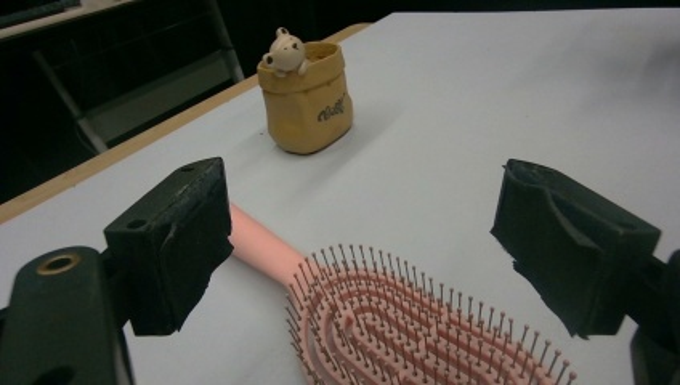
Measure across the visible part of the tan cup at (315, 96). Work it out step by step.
Physical size ≈ 7.3 cm
Endpoints: (267, 106), (347, 90)
Apparent size = sqrt((347 - 267)^2 + (106 - 90)^2) = 82 px
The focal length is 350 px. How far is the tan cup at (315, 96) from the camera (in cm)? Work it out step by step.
Depth = focal length * physical size / apparent size = 350 * 7.3 / 82 = 31.2 cm
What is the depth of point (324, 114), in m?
0.305
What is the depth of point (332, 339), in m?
0.165
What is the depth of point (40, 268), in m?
0.063
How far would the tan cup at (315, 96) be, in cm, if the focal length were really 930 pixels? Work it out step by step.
Depth = focal length * physical size / apparent size = 930 * 7.3 / 82 = 82.8 cm
